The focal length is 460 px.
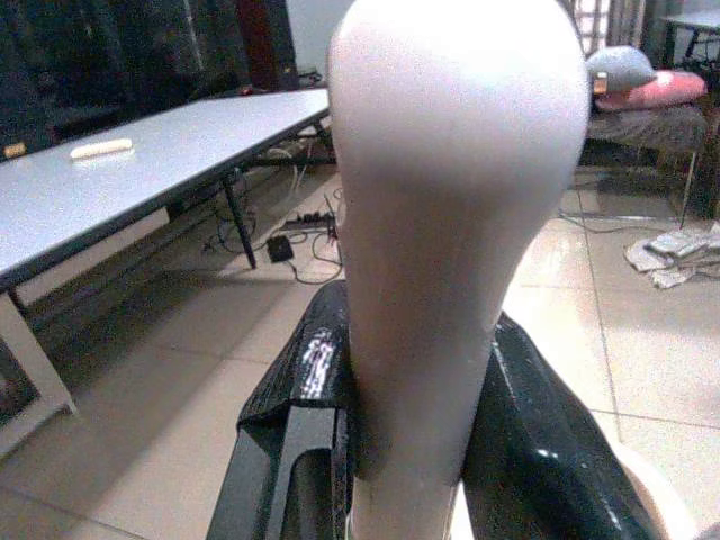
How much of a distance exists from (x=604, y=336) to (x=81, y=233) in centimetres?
116.4

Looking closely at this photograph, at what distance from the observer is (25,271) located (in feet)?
1.695

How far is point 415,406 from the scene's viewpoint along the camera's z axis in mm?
63

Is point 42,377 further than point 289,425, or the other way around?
point 42,377

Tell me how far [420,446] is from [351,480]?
0.013 meters

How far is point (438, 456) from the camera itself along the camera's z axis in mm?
70

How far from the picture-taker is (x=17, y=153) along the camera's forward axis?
1171 millimetres

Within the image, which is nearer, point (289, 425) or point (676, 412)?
point (289, 425)

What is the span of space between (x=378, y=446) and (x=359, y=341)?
0.019 meters

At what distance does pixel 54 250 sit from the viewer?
1.777 feet

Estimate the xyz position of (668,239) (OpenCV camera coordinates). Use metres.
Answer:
(0.935, -0.096, 1.418)

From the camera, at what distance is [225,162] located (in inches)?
31.54

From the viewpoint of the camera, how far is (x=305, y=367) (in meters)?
0.063

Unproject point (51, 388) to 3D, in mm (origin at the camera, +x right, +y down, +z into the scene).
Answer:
(-793, 299, 1159)

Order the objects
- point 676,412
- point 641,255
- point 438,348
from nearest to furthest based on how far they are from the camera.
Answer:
point 438,348 < point 676,412 < point 641,255

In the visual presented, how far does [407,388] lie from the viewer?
6.1 centimetres

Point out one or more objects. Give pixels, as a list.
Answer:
- broom handle [456, 214]

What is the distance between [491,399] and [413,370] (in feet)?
0.060
